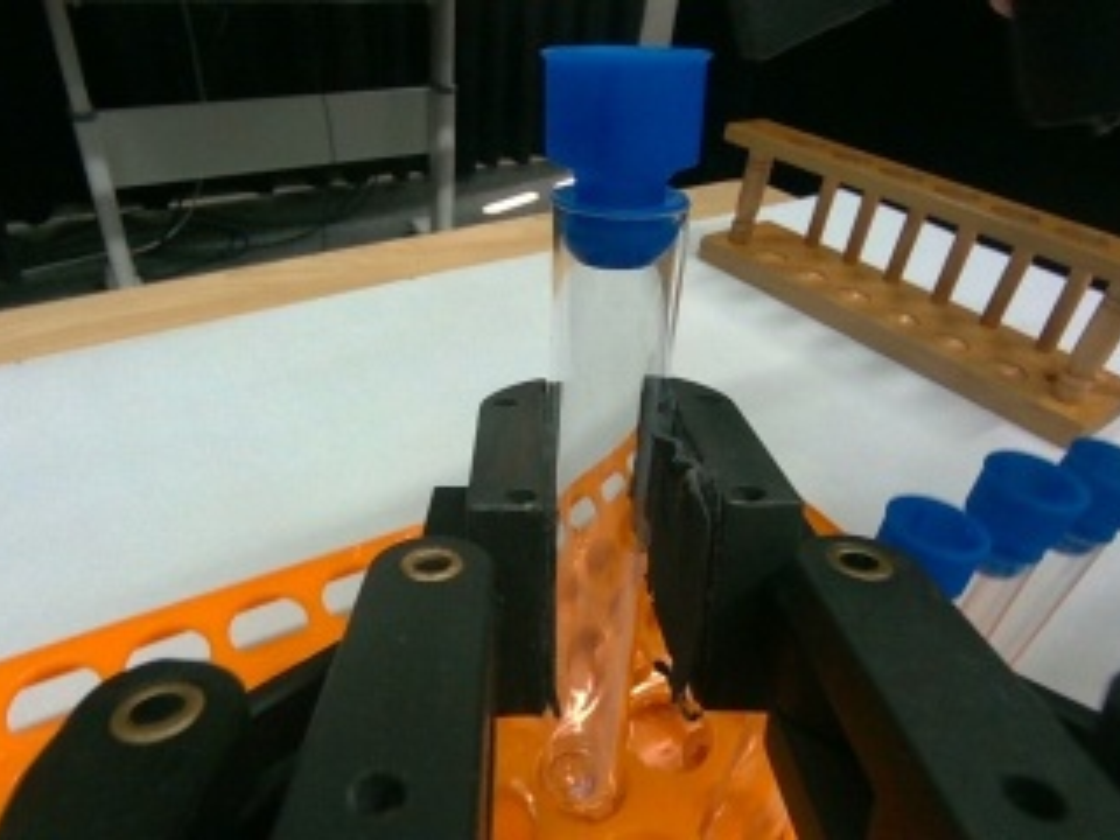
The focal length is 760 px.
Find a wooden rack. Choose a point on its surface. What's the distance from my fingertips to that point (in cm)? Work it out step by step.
Where the fingertips would meet: at (593, 471), depth ≈ 11.4 cm
Wooden rack: at (1041, 383), depth ≈ 37.0 cm
Forward = object depth - fingertip depth = 37.0 - 11.4 = 25.6 cm
Right of the fingertips ≈ 24.2 cm
Down from the fingertips ≈ -2.6 cm
Total distance = √(forward² + right² + down²) = √(25.6² + 24.2² + (-2.6)²) = 35.3 cm
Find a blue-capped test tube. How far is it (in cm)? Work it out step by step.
Location: (1030, 498)
Opposite edges: (966, 508), (1038, 563)
Apparent size = √((1038 - 966)² + (563 - 508)²) = 91 px
Physical size ≈ 1.5 cm
Depth = focal length · physical size / apparent size = 760 · 1.5 / 91 = 12.5 cm
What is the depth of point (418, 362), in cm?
37.1
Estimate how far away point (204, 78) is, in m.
1.774
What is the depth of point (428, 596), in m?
0.066
